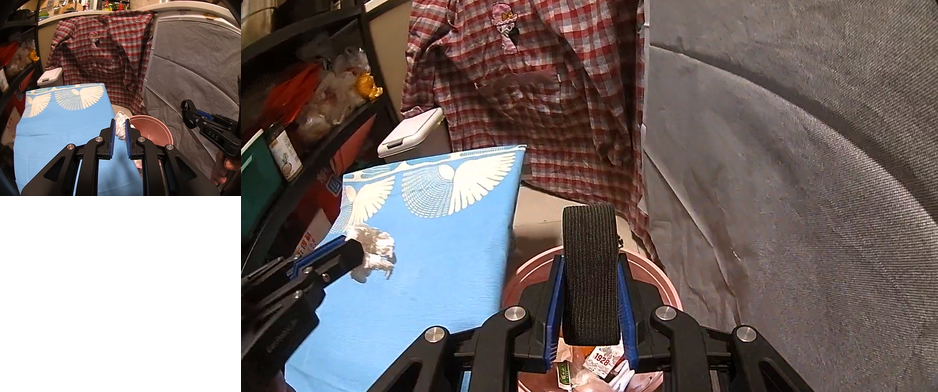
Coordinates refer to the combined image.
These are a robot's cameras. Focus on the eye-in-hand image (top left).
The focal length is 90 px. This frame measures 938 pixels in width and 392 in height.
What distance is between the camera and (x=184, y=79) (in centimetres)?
28.9

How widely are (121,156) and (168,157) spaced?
21.3cm

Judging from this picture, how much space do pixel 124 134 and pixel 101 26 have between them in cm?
66.8

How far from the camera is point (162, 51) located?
1.200 ft

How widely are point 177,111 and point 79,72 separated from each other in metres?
0.789

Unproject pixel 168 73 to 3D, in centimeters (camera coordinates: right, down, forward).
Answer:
(21.1, -10.9, 36.7)

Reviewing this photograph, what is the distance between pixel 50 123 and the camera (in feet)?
0.907

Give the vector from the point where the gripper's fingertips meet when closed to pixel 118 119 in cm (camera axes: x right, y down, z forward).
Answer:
(-0.4, -0.4, 0.1)

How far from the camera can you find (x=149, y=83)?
1.632 ft

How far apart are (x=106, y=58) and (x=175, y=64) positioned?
457mm

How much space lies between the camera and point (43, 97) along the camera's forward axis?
364 mm

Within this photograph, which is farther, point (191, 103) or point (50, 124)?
point (50, 124)

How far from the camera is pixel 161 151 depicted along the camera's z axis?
65 millimetres

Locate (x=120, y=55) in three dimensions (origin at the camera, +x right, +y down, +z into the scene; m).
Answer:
(-0.003, -0.264, 0.537)

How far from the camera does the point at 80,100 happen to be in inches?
15.86

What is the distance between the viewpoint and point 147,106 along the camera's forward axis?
1.748ft

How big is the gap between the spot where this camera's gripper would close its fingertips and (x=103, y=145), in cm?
6.1

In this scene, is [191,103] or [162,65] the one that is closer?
[191,103]

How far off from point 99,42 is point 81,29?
0.192 metres

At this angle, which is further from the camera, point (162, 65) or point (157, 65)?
point (157, 65)

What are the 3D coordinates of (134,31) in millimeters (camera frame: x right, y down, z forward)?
(76, -374, 422)

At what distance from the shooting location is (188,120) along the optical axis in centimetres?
15.3

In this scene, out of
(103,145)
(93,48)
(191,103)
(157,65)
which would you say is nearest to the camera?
(103,145)

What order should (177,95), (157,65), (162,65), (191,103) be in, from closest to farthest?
(191,103) < (177,95) < (162,65) < (157,65)

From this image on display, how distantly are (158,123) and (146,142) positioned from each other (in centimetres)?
37.7

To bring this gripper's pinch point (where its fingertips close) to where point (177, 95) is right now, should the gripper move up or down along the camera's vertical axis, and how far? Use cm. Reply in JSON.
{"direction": "up", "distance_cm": 4.6}

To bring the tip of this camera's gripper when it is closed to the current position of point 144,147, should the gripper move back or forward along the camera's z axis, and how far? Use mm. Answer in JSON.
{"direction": "back", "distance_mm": 64}
